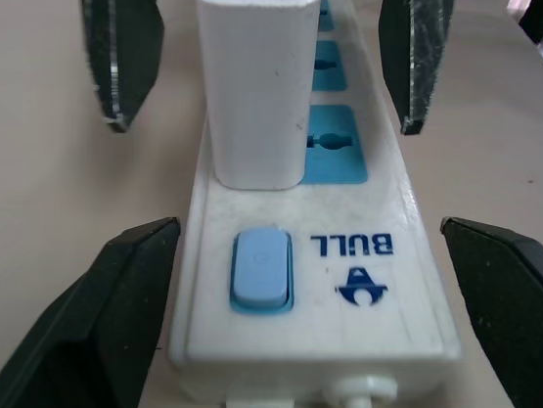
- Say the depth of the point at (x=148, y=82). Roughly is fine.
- about 4 inches
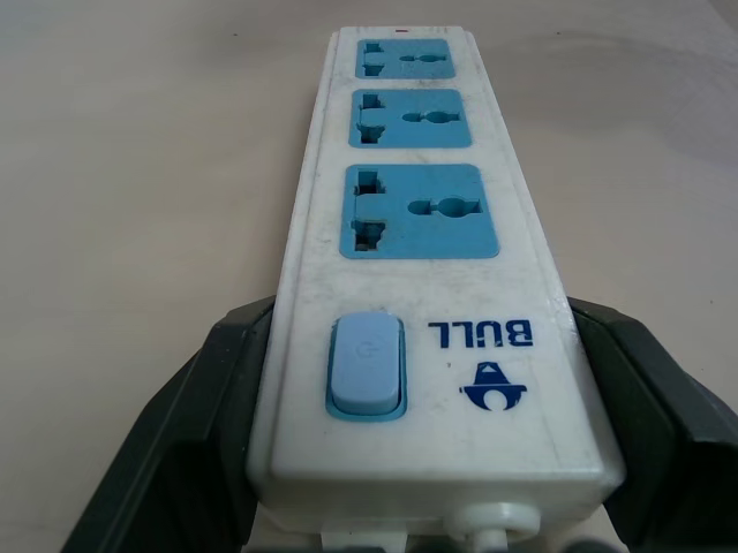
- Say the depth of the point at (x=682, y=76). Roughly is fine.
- about 8 inches
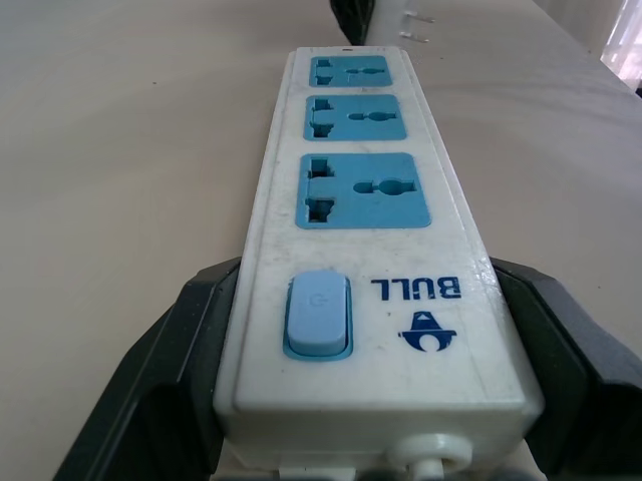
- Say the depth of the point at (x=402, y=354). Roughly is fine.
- about 3 inches
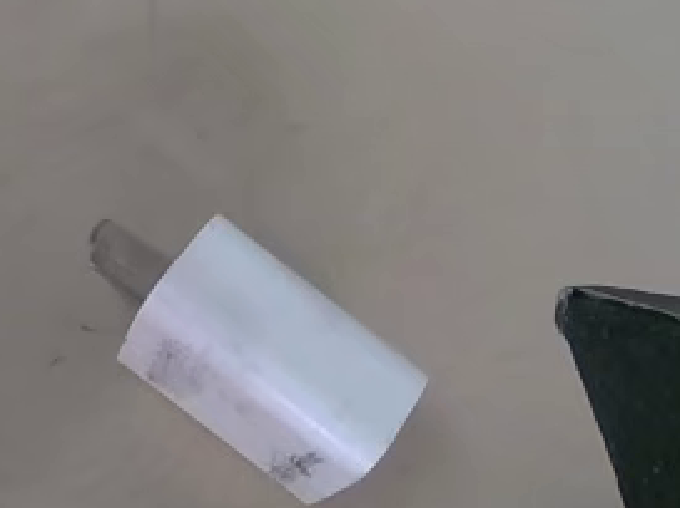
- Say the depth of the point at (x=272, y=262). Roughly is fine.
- about 7 inches
